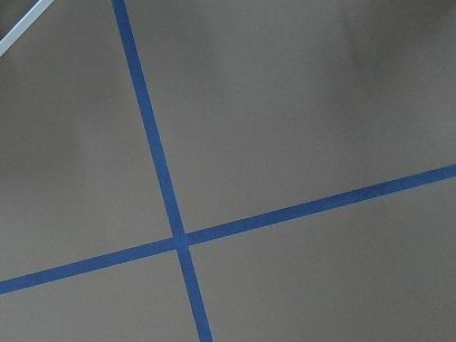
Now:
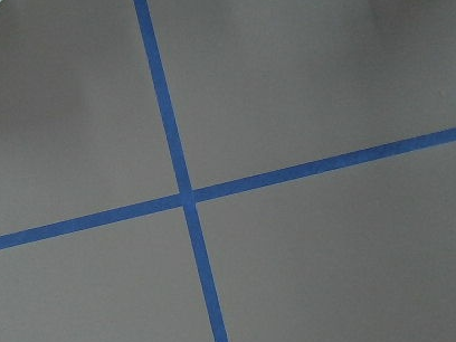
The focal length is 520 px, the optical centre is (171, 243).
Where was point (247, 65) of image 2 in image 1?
[235, 113]
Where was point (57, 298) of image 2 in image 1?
[57, 341]
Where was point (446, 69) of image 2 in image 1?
[427, 113]
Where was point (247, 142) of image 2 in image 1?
[237, 187]
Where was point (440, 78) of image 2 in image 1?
[422, 122]
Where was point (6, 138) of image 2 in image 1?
[5, 187]
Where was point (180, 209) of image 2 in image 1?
[174, 252]
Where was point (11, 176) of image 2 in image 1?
[11, 223]
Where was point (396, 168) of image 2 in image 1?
[381, 208]
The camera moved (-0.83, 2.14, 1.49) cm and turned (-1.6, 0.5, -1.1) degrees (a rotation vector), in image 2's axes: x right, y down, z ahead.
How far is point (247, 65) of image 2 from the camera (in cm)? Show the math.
In image 1: (235, 113)
Lens distortion: small
Corrected for the turn = (235, 113) rotated by (1.6, -0.5, 1.1) degrees = (233, 99)
Disparity in y = 99 - 65 = 34 px
Pixels from centre = 99 - 243 = -144 px
Depth = (focal length * move down - pixels from centre * move ahead) / disparity = (520 * 2.14 - (-144) * 1.49) / 34 = (1112.8 - (-214.56)) / 34 = 1327.36 / 34 = 39.0 cm
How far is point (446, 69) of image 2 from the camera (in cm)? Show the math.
In image 1: (427, 113)
Lens distortion: small
Corrected for the turn = (427, 113) rotated by (1.6, -0.5, 1.1) degrees = (426, 103)
Disparity in y = 103 - 69 = 34 px
Pixels from centre = 103 - 243 = -140 px
Depth = (focal length * move down - pixels from centre * move ahead) / disparity = (520 * 2.14 - (-140) * 1.49) / 34 = (1112.8 - (-208.6)) / 34 = 1321.4 / 34 = 38.9 cm
